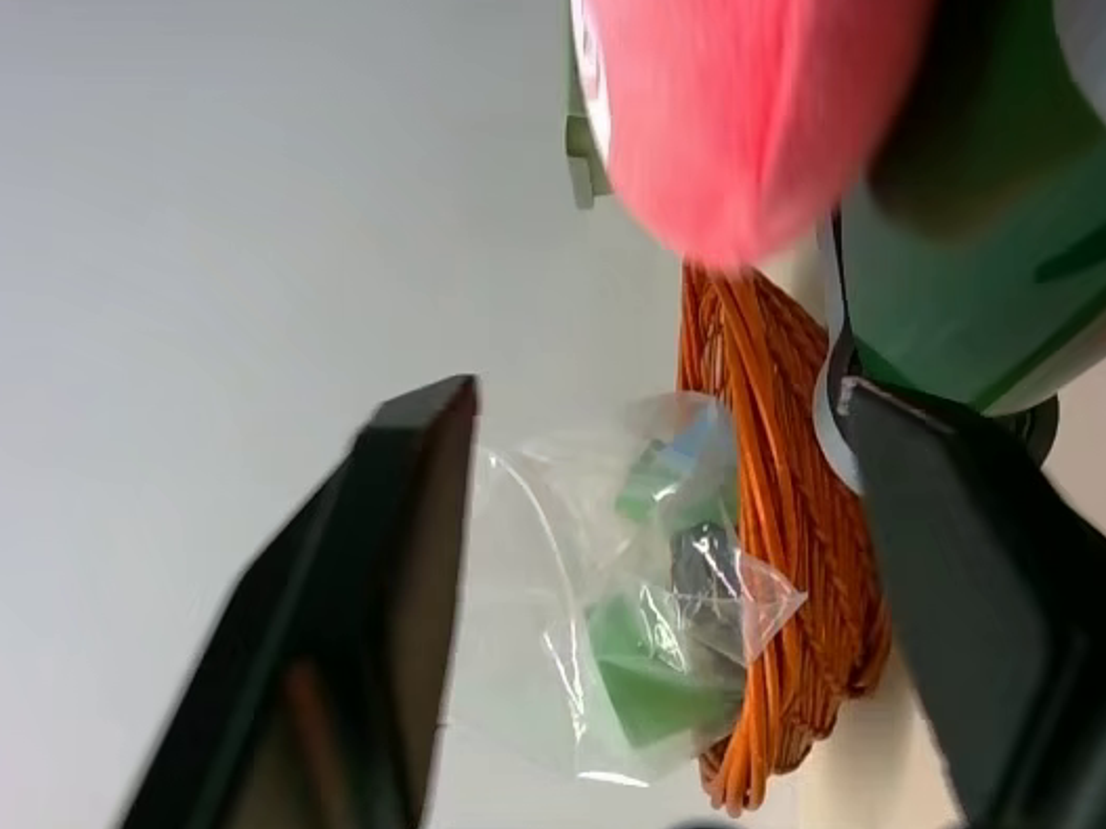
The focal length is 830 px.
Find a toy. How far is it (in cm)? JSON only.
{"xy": [748, 36], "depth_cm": 8.8}
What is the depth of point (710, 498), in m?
0.347
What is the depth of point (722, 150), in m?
0.097
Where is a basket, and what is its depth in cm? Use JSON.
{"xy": [769, 458], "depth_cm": 29.9}
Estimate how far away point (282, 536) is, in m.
0.075
